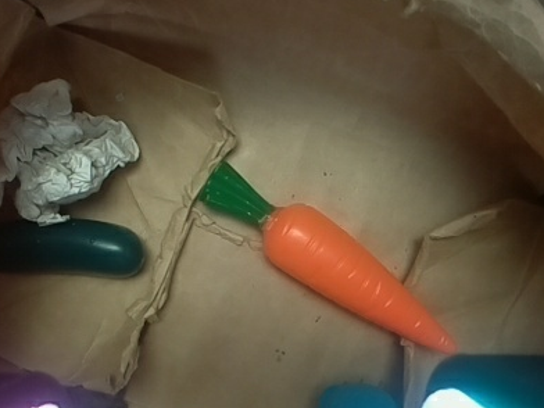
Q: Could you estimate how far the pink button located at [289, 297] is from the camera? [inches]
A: not in view
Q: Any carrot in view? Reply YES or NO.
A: YES
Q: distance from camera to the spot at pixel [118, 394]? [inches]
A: 7 inches
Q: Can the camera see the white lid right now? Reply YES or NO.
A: NO
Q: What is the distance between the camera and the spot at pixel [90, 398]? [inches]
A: 7 inches
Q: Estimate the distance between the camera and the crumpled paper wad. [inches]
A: 7 inches
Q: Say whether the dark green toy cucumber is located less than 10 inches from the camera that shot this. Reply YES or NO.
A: YES
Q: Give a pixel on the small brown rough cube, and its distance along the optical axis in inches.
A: can't see any small brown rough cube
